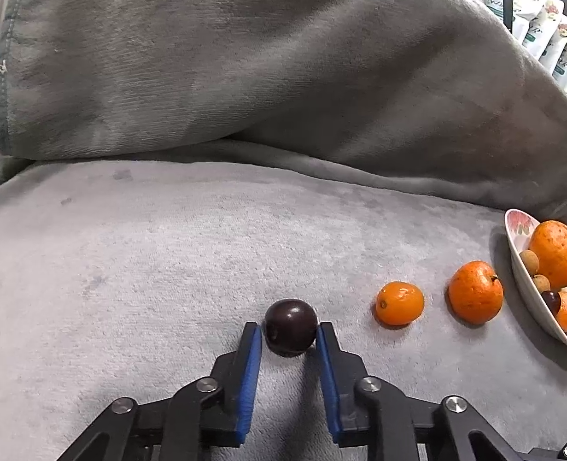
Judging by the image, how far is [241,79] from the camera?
161 millimetres

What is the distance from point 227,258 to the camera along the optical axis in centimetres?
14.9

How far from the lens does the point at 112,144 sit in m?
0.181

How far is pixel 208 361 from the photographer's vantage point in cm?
10.8

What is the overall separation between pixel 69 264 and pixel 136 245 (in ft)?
0.136

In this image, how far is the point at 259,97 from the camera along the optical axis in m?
0.174

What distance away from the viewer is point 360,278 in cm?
15.9

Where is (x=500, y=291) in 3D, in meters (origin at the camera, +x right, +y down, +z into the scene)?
(0.138, 0.035, 0.138)

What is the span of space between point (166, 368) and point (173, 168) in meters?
0.141

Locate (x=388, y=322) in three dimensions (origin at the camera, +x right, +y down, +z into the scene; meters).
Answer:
(0.055, 0.047, 0.135)

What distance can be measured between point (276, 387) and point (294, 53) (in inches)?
7.25

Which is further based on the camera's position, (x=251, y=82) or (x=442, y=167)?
(x=442, y=167)

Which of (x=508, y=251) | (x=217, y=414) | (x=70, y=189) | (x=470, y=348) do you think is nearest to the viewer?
(x=217, y=414)

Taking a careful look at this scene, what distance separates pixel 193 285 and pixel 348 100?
6.74 inches

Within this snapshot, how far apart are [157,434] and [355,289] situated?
12.3 centimetres

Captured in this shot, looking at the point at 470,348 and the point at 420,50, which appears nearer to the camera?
the point at 470,348

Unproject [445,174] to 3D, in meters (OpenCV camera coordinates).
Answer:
(0.167, -0.062, 0.258)

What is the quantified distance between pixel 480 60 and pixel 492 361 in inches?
9.27

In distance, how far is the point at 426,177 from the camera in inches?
10.20

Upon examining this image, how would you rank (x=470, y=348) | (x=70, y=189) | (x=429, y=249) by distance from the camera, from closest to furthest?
1. (x=470, y=348)
2. (x=70, y=189)
3. (x=429, y=249)

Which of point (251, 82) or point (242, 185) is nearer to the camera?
point (251, 82)

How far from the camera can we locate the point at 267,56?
15.5 centimetres

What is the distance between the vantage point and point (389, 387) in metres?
0.072
